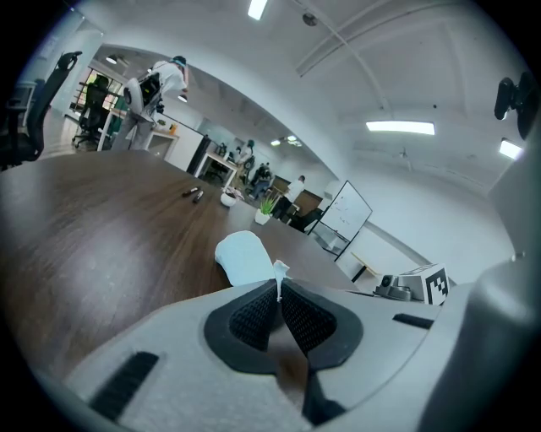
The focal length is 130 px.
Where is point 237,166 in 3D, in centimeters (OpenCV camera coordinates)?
(-96.6, -127.6, 309.2)

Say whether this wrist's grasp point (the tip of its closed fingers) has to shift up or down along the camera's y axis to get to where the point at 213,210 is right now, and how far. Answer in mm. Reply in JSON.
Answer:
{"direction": "up", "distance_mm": 72}

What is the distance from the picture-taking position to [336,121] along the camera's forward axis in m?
2.65

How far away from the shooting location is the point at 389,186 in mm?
2334

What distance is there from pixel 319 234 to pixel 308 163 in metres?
3.73

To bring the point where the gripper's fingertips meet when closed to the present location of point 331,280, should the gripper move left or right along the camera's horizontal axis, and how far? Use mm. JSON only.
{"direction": "right", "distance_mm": 213}

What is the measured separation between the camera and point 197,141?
79.12 inches

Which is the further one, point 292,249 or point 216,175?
point 216,175

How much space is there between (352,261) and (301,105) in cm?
367.4

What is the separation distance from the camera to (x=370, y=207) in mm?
2585

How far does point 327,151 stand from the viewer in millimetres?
2970

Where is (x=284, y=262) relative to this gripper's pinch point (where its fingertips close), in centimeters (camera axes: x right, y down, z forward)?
(1.9, 9.0, 26.7)

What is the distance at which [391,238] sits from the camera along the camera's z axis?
2030 mm

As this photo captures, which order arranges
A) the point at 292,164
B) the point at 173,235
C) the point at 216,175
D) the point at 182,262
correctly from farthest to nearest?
1. the point at 292,164
2. the point at 216,175
3. the point at 173,235
4. the point at 182,262

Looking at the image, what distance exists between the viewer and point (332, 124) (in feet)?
8.75

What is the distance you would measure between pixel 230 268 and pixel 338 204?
230.9 centimetres

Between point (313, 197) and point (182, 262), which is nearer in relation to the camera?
point (182, 262)

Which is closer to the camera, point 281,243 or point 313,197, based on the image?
point 281,243

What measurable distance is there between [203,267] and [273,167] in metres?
6.12

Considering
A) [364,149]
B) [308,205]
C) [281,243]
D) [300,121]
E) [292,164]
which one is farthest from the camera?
[292,164]

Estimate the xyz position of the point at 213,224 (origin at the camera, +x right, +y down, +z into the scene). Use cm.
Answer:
(-17.2, 2.2, 33.2)

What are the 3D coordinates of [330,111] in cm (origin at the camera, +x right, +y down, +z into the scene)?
(136.7, -259.1, 249.6)

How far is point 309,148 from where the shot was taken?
9.195 ft

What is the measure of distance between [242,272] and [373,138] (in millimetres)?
3778

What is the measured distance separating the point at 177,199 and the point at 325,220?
2.24 m

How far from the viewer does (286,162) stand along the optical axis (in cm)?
574.8

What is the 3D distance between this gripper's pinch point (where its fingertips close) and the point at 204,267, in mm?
162
